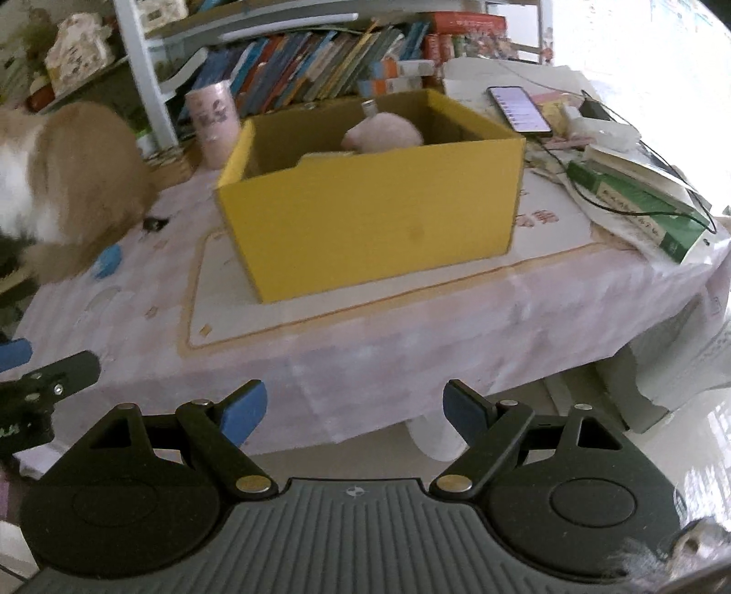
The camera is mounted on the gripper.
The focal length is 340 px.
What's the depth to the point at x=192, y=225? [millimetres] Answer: 437
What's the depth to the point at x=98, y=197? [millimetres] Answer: 401
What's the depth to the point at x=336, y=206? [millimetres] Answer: 244
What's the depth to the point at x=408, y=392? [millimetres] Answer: 330
